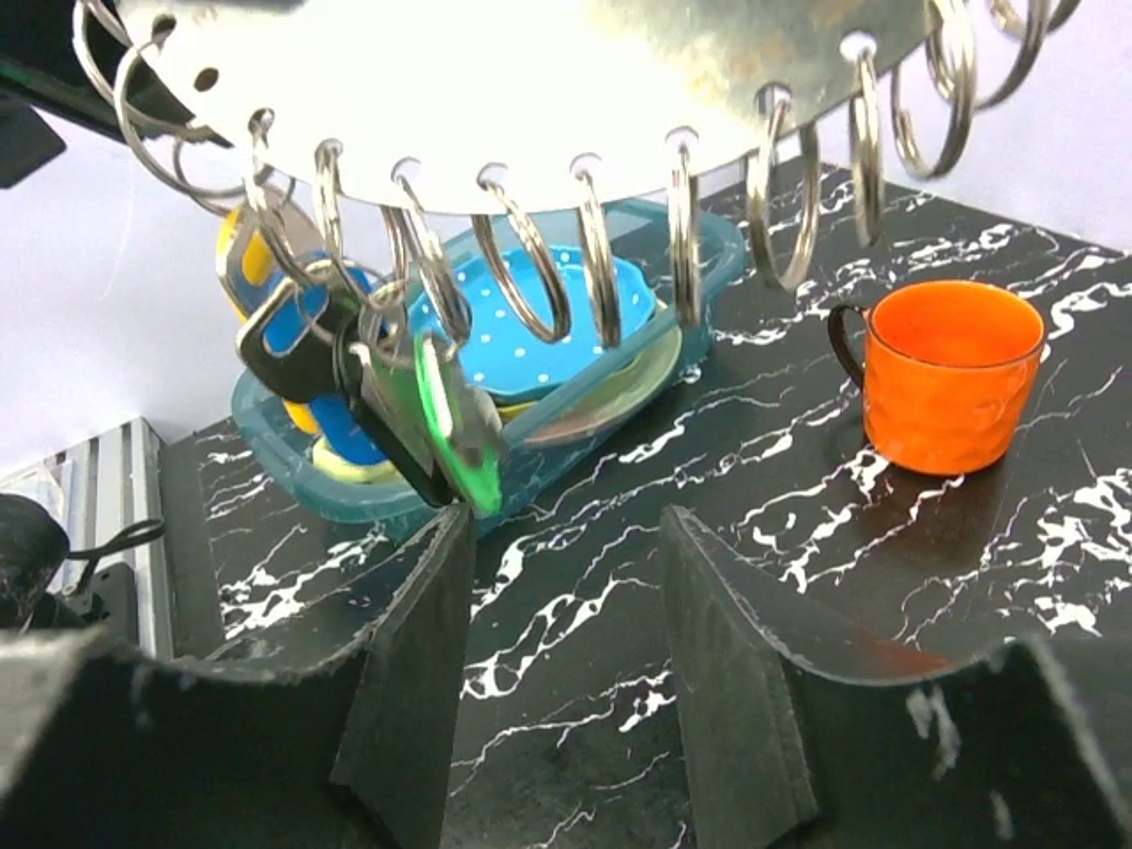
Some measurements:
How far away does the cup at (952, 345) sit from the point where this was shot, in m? ~0.420 m
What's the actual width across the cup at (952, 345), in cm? ~9.4 cm
